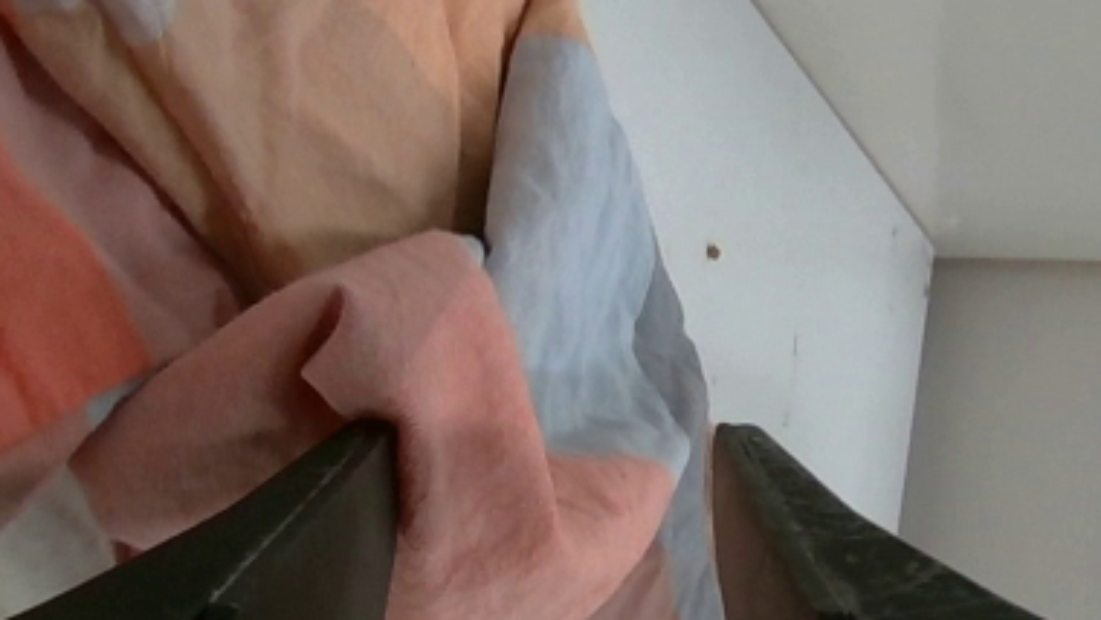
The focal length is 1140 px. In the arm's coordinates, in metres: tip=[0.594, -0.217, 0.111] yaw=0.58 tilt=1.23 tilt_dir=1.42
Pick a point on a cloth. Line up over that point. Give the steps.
Cloth: pixel (99, 131)
Where the gripper would land: (453, 433)
Gap right in the picture ~ -0.010 m
Gap up in the picture ~ 0.043 m
Picture right, in the arm's axes = (cos(yaw), sin(yaw)) = (cos(0.58), sin(0.58)) = (0.836, 0.548)
Picture up, in the arm's axes = (-sin(yaw), cos(yaw)) = (-0.548, 0.836)
Move = gap right * picture right + gap up * picture up = -0.010 * (0.836, 0.548) + 0.043 * (-0.548, 0.836) = (-0.032, 0.030) m
New position = tip + move = (0.594, -0.217) + (-0.032, 0.030) = (0.562, -0.187) m
Length of the move = sqrt((-0.032)**2 + 0.030**2) = 0.044 m
Lined up before moving (within 0.02 m)? 0.044 >= 0.02, so no
